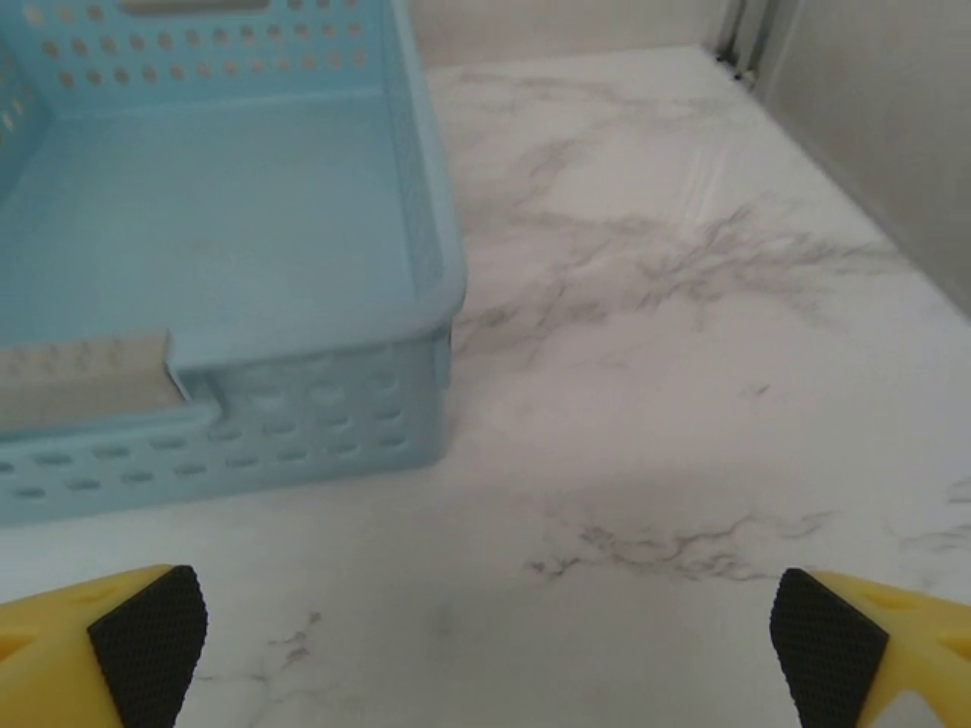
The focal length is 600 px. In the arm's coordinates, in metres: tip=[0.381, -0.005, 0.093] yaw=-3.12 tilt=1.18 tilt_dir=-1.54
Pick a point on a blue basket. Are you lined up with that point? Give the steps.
Blue basket: pixel (228, 258)
Spot straight below the gripper: (491, 716)
Offset right in the image: about -0.117 m
Offset up in the image: about 0.177 m
Image right, in the arm's axes = (cos(yaw), sin(yaw)) = (cos(-3.12), sin(-3.12)) = (-1.000, -0.022)
Image up, in the arm's axes = (-sin(yaw), cos(yaw)) = (0.022, -1.000)
Move = offset right * image right + offset up * image up = -0.117 * (-1.000, -0.022) + 0.177 * (0.022, -1.000) = (0.121, -0.174) m
New position = tip + move = (0.381, -0.005) + (0.121, -0.174) = (0.502, -0.179) m
Length of the move = sqrt(0.121^2 + (-0.174)^2) = 0.212 m
Lined up (within 0.02 m)? 0.212 >= 0.02, so no
